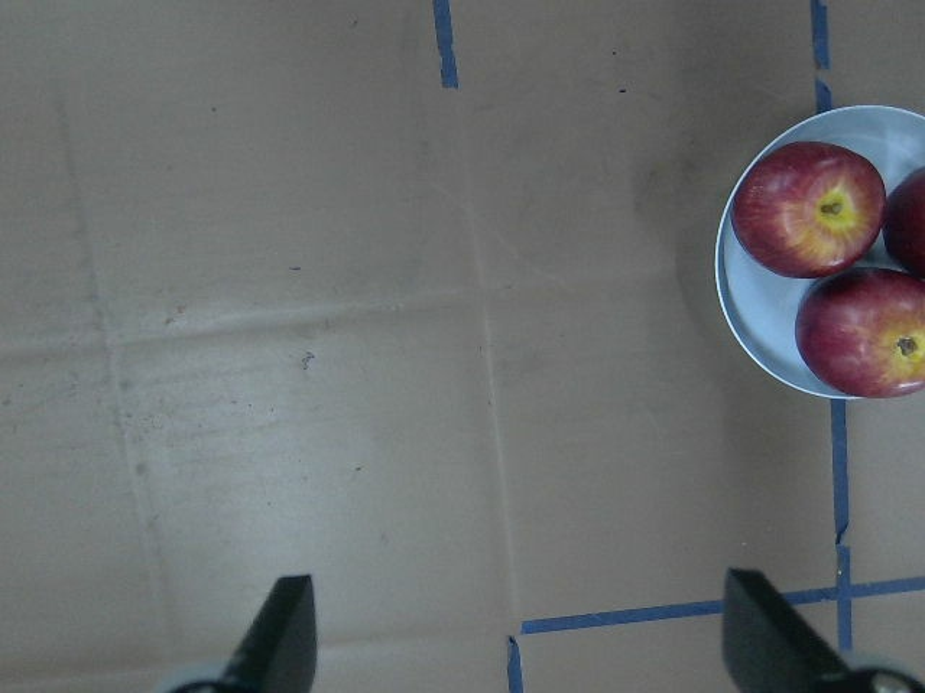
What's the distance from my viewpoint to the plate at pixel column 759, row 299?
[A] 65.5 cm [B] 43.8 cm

[B] 43.8 cm

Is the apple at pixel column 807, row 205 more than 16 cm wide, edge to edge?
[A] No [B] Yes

[A] No

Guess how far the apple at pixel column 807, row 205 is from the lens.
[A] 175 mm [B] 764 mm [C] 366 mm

[C] 366 mm

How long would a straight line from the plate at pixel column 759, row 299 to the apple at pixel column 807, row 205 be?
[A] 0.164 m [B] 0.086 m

[B] 0.086 m

